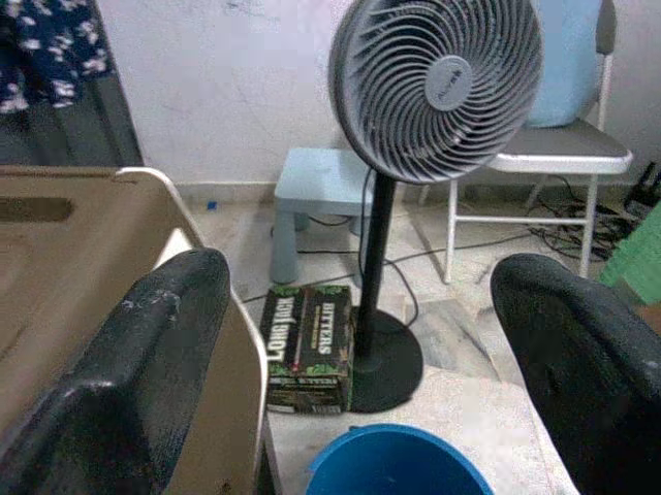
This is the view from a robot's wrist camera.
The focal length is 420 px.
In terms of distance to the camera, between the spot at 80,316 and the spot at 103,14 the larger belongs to the spot at 103,14.
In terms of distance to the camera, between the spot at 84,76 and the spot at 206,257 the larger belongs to the spot at 84,76.
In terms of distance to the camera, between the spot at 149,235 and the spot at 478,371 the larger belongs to the spot at 478,371.
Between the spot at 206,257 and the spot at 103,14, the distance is 129.1 cm.
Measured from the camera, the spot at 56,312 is 16.5 cm away.
